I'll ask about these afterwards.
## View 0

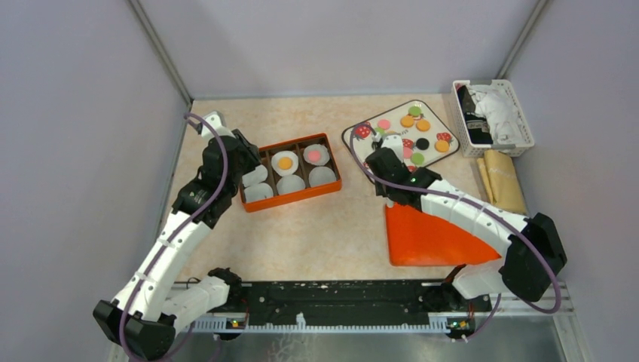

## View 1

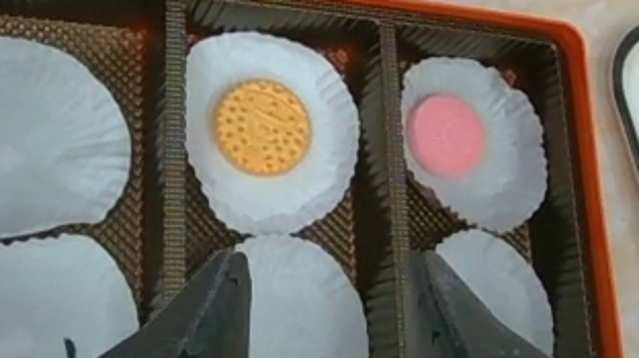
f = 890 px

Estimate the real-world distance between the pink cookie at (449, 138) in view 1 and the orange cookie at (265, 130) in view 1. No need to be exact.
4 inches

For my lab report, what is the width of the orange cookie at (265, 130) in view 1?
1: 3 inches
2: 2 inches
2

